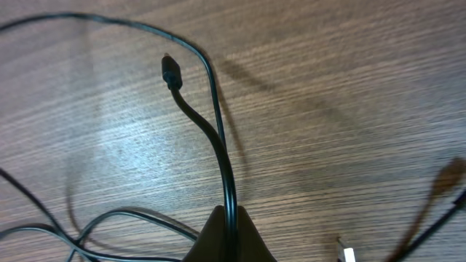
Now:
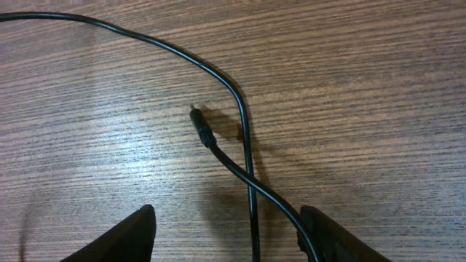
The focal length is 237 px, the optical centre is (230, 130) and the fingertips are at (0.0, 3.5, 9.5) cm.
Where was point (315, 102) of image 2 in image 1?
[262, 56]
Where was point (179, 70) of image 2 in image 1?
[157, 46]
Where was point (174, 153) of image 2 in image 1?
[162, 111]
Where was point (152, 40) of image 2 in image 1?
[132, 22]
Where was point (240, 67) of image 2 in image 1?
[204, 37]
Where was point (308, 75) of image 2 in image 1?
[255, 36]
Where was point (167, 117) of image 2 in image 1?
[153, 84]
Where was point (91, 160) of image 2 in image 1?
[98, 127]
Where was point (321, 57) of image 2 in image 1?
[263, 22]
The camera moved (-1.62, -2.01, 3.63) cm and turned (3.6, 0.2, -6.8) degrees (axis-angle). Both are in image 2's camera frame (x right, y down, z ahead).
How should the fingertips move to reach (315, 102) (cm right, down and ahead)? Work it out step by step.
In image 1: (262, 56)
Lens distortion: small
With the camera's turn undone = (262, 56) rotated by (-3.6, -0.2, 6.8) degrees = (268, 76)
Shift in x = 268 − 315 = -47 px
Pixels from centre = 268 − 230 = 38 px
Depth = (focal length × move right − pixels from centre × move ahead) / shift = (237 × (-1.62) − 38 × 3.63) / (-47) = (-383.94 − 137.94) / (-47) = -521.88 / (-47) = 11.1 cm
Right of the camera = (x − centre x) × depth / focal length = (315 − 230) × 11.1 / 237 = 4.0 cm
Down from the camera = (y − centre y) × depth / focal length = (102 − 130) × 11.1 / 237 = -1.3 cm
From the fingertips = (right, down, depth) − fingertips = (4.0, -1.3, 11.1) − (0.0, 3.5, 9.5) = (4.0, -4.8, 1.6) cm
Between the fingers? no
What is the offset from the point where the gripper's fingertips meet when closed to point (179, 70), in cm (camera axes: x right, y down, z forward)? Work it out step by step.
In image 1: (157, 46)
Lens distortion: small
With the camera's turn undone = (157, 46) rotated by (-3.6, -0.2, 6.8) degrees = (167, 54)
Shift in y = 54 − 70 = -16 px
Pixels from centre = 54 − 130 = -76 px
Depth = (focal length × move down − pixels from centre × move ahead) / shift = (237 × (-2.01) − (-76) × 3.63) / (-16) = (-476.37 − (-275.88)) / (-16) = -200.49 / (-16) = 12.5 cm
Right of the camera = (x − centre x) × depth / focal length = (179 − 230) × 12.5 / 237 = -2.7 cm
Down from the camera = (y − centre y) × depth / focal length = (70 − 130) × 12.5 / 237 = -3.2 cm
From the fingertips = (right, down, depth) − fingertips = (-2.7, -3.2, 12.5) − (0.0, 3.5, 9.5) = (-2.7, -6.7, 3.0) cm
Between the fingers? no
